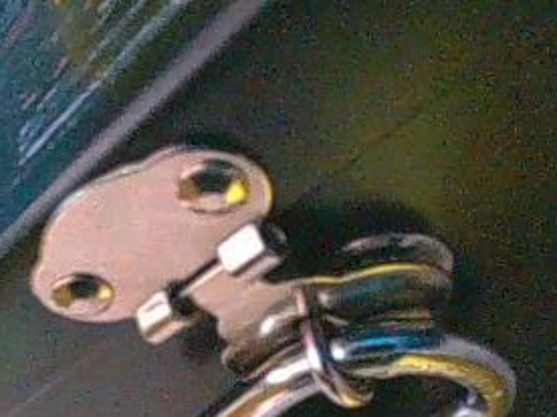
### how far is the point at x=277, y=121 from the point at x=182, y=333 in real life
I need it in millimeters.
Roughly 27 millimetres in a straight line.

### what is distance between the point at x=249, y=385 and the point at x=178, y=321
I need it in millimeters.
About 13 millimetres.

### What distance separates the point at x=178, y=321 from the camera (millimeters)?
74 millimetres from the camera.

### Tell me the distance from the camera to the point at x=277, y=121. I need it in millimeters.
The camera is 64 millimetres from the point at x=277, y=121.

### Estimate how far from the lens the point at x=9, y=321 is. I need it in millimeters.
It's 77 millimetres away.

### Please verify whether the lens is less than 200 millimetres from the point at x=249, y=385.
yes

